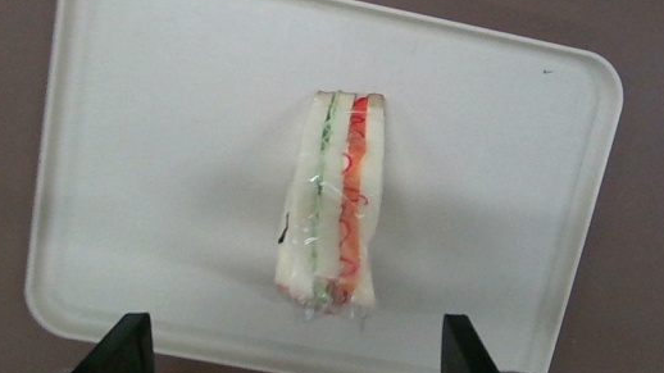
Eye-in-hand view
> If you use the tray at 157,104 as a reference, is the sandwich on the left or the right in the photo?
right
> If the robot picked up the tray at 157,104, which way would it have to carry it in the image to reach the sandwich, down or up?
down
> Hey, quick question: would the tray at 157,104 be too wide for the gripper if the fingers open to 10 centimetres? Return a boolean.
true
